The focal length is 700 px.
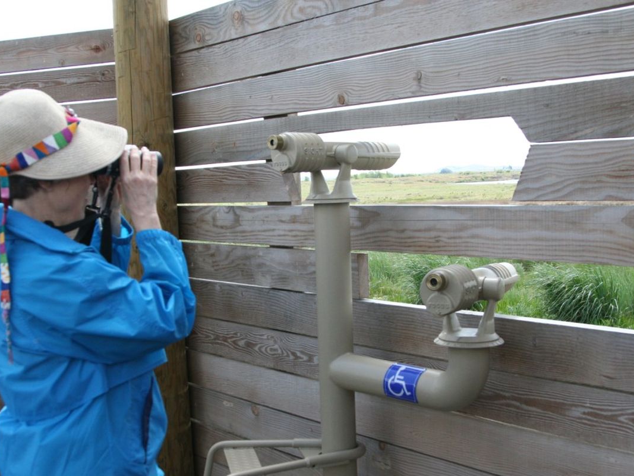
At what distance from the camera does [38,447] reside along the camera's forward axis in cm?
164

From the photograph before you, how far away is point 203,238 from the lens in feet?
9.86

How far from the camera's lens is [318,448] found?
219 cm

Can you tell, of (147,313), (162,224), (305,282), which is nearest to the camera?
(147,313)

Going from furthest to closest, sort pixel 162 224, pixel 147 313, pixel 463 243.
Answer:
pixel 162 224
pixel 463 243
pixel 147 313

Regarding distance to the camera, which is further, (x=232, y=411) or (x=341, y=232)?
(x=232, y=411)

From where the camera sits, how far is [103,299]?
5.12 ft

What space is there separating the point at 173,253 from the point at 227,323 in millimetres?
1269

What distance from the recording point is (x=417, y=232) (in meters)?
2.11

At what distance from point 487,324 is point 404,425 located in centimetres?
64

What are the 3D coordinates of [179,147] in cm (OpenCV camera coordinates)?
(-60, -39, 306)

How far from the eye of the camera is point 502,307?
3.26 metres

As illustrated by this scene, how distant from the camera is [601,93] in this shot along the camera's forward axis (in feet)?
5.60

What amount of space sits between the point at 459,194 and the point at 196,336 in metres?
1.47

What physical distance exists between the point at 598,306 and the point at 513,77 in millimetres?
1623

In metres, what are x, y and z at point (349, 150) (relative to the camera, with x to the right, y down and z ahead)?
(0.09, -0.25, 1.96)

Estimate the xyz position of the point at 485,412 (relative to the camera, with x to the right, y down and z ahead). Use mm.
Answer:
(485, 503, 2020)

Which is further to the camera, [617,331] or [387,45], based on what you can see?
[387,45]

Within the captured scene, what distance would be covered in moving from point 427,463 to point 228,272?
1.14 meters

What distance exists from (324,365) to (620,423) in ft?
2.70

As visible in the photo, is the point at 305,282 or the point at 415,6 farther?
the point at 305,282

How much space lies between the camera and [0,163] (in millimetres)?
1556

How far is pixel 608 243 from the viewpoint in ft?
5.61
